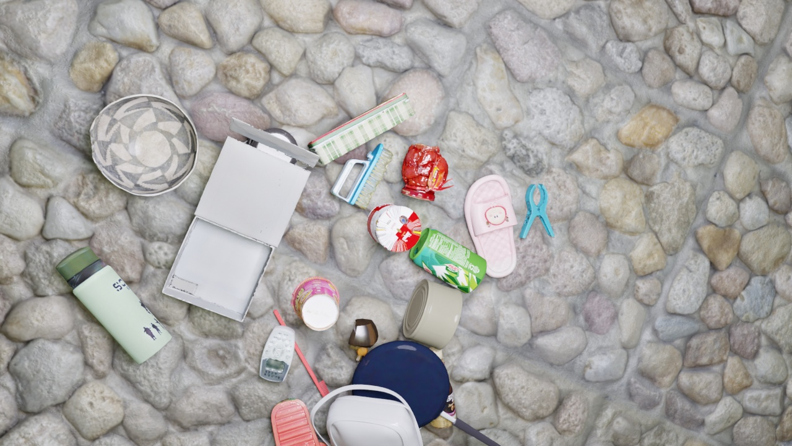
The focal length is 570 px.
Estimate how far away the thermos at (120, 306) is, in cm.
104.2
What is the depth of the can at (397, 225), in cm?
111.9
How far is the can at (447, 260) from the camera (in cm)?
116.7
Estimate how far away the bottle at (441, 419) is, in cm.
120.2
